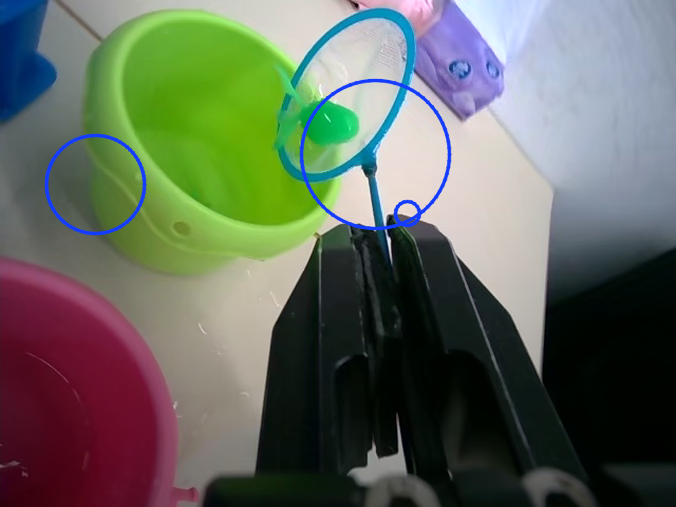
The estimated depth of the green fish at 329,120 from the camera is 6.8 inches.
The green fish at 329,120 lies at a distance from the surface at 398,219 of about 4.1 inches.
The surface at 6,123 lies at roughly 7.3 inches from the camera.
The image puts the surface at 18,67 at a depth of 7.1 inches.
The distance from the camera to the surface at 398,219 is 3.2 inches.
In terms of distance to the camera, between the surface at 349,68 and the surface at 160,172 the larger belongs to the surface at 349,68.
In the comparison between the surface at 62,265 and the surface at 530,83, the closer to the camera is the surface at 62,265.
